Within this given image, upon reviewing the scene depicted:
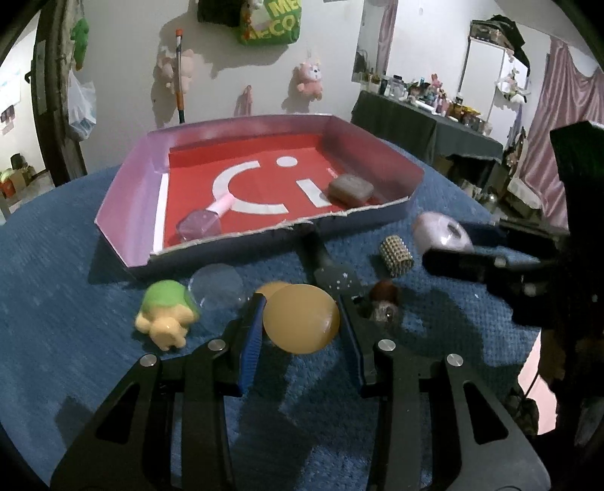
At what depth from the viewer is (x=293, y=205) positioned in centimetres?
26.6

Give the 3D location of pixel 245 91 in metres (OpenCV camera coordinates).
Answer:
(-0.302, -0.834, 1.084)

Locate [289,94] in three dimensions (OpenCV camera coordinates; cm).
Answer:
(-6.3, -88.8, 121.8)

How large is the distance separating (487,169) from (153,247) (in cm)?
232.3

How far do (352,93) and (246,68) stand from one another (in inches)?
29.49

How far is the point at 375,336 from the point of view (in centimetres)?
8.5

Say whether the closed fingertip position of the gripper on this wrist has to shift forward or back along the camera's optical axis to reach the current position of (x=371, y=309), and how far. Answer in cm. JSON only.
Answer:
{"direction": "forward", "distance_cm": 2.2}

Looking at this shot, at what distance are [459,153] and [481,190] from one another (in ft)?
3.013

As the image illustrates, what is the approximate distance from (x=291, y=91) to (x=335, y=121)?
3.634ft

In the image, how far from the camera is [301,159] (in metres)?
0.354

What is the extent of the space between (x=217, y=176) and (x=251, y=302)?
24.1 centimetres

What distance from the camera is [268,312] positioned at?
10.8cm

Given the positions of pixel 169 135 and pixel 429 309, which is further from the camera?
pixel 169 135

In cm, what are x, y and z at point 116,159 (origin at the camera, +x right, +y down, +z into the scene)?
(-110.4, -48.8, 101.6)

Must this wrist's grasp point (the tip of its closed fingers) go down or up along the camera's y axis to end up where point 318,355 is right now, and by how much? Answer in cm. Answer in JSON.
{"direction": "down", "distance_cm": 4.3}

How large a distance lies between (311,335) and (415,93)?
1829 millimetres

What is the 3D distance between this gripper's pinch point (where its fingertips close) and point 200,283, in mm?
66

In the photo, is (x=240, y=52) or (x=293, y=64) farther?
(x=293, y=64)

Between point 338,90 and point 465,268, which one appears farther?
point 338,90

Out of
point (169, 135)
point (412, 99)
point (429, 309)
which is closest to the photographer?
point (429, 309)

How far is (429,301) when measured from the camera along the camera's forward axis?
0.183 meters

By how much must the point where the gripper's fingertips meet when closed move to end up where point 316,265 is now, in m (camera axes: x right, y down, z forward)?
(0.014, -0.015, 0.057)

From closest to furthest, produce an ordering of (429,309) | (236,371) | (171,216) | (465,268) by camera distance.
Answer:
(236,371), (465,268), (429,309), (171,216)

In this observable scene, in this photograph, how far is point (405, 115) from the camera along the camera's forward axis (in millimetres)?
1074

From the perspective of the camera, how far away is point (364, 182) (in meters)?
0.282

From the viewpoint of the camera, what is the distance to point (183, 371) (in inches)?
2.58

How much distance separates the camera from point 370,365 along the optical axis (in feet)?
0.233
